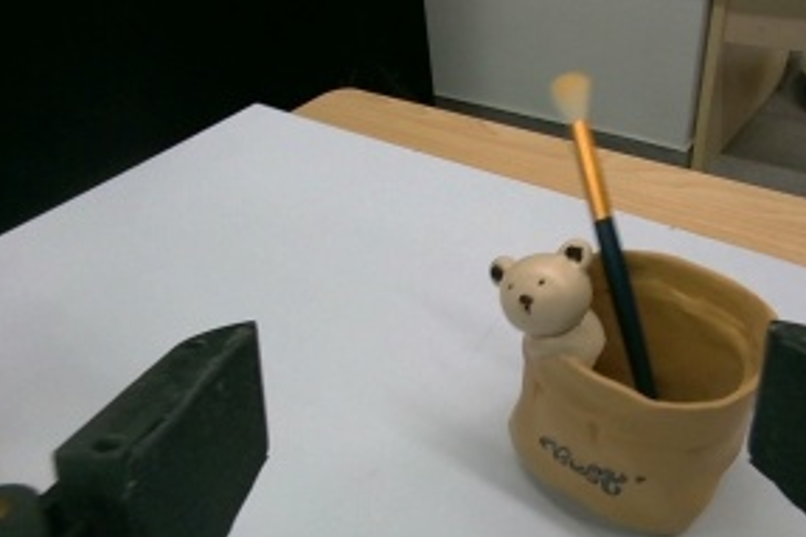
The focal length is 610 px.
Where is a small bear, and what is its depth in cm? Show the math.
Position in the image: (543, 279)
Opposite edges: (541, 255), (554, 353)
Span in the image = sqrt((554 - 541)^2 + (353 - 255)^2) = 99 px
True span: about 3.0 cm
Depth = focal length * true span / span in the image = 610 * 3.0 / 99 = 18.5 cm
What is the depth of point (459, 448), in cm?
25.7
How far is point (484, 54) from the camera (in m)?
1.617
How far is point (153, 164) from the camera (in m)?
0.497
